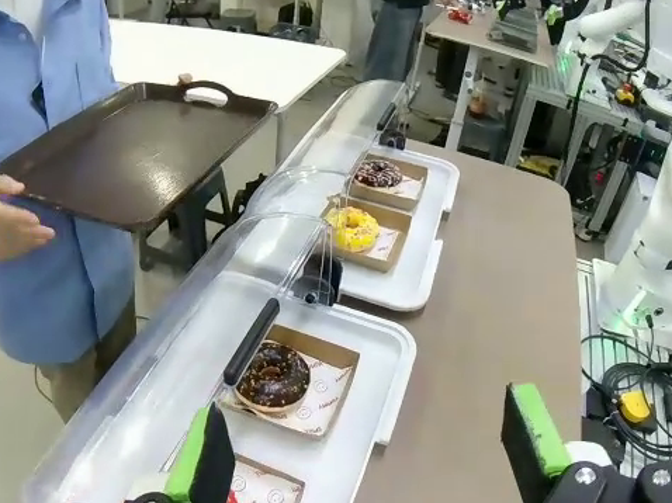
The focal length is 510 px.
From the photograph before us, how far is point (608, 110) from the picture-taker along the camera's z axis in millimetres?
2039

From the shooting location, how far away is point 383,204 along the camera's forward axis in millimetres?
913

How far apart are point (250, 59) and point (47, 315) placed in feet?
3.463

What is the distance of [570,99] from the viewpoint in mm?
2129

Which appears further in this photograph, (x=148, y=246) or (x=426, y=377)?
(x=148, y=246)

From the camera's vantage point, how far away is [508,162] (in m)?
2.371

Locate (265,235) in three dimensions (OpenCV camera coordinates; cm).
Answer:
(-7.7, -1.8, 55.0)

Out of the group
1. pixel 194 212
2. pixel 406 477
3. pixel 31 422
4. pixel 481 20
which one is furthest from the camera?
pixel 481 20

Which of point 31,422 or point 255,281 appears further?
point 31,422

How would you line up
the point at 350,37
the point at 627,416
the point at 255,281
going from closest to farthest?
the point at 255,281
the point at 627,416
the point at 350,37

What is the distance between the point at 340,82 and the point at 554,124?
1811 mm

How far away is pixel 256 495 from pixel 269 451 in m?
0.056

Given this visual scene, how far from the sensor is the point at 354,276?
0.749 metres

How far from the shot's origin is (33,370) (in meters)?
1.528

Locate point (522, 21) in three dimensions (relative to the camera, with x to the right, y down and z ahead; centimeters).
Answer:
(86.7, -106.2, 208.9)

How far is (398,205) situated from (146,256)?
55.86 inches

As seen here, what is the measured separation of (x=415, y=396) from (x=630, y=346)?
1.893 ft

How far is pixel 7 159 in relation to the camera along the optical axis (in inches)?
21.79

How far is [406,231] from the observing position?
0.857 meters

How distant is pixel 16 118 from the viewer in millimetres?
573

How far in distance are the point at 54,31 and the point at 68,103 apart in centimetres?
11.0

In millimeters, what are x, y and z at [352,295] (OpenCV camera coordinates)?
(23, 62, 716)

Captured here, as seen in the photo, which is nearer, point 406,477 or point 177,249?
point 406,477
